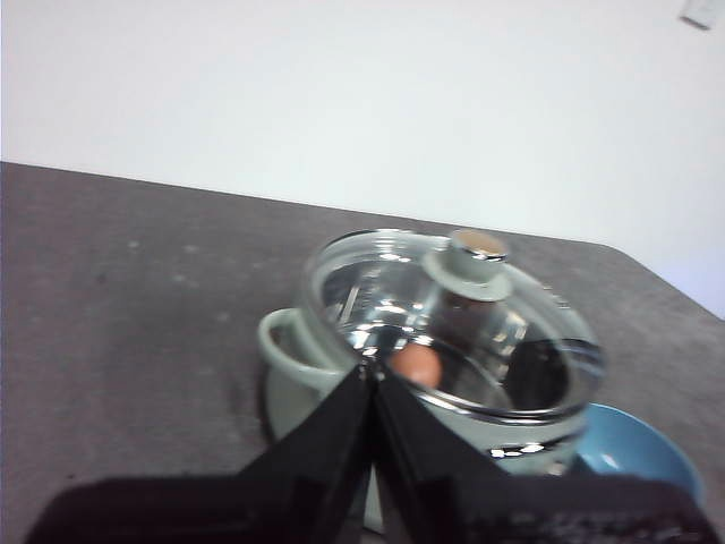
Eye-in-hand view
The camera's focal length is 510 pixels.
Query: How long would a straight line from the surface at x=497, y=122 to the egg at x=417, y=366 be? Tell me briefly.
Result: ~63.1 cm
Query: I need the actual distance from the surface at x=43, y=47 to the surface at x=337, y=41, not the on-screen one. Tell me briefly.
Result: Straight line: 37.6 cm.
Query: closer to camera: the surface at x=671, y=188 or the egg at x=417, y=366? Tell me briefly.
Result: the egg at x=417, y=366
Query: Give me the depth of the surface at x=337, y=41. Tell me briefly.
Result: 74.3 cm or so.
